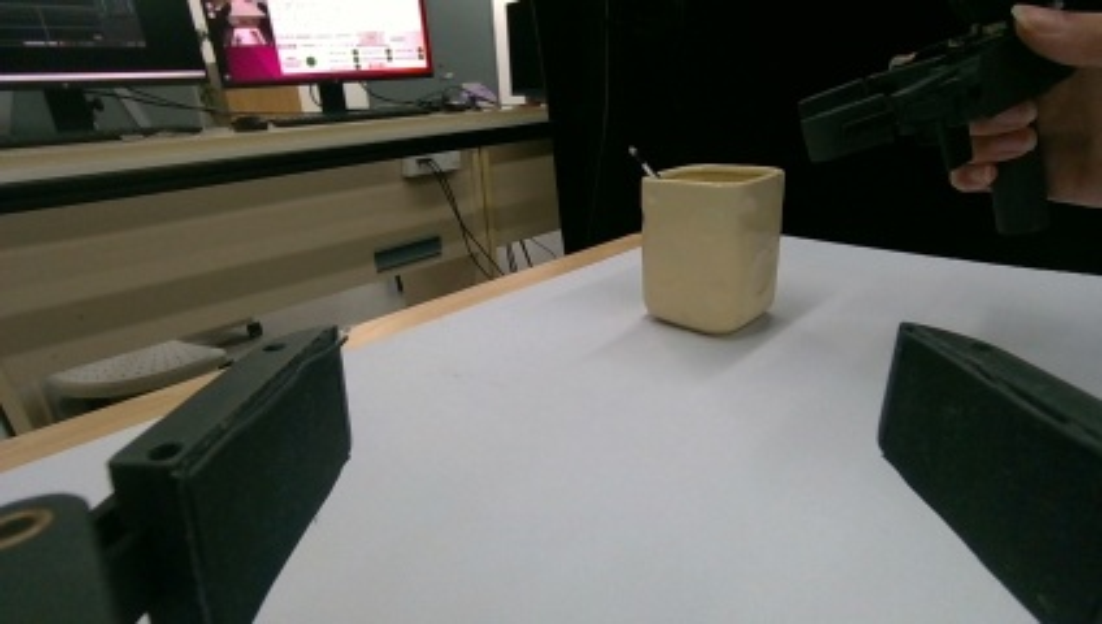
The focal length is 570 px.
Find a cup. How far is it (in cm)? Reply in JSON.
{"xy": [710, 201], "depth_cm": 36.8}
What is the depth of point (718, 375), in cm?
35.4
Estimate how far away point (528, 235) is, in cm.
185.4
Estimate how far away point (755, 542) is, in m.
0.225
